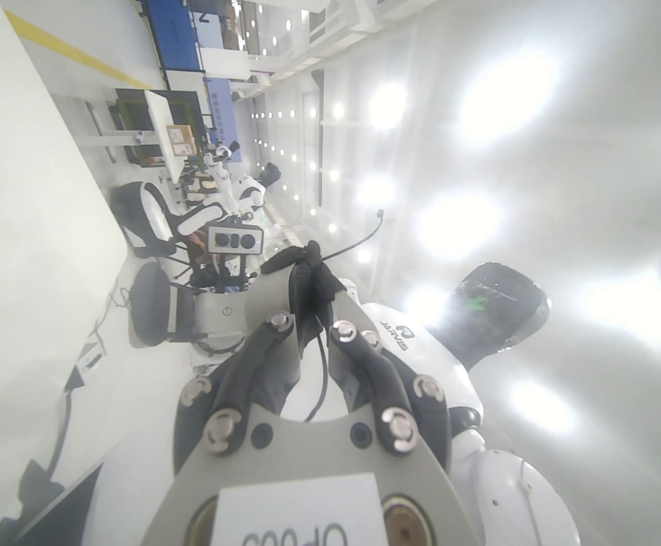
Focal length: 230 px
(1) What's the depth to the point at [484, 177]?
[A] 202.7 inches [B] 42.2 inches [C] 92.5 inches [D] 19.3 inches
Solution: C
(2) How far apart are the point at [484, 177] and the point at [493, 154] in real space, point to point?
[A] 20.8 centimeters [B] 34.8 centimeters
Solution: A
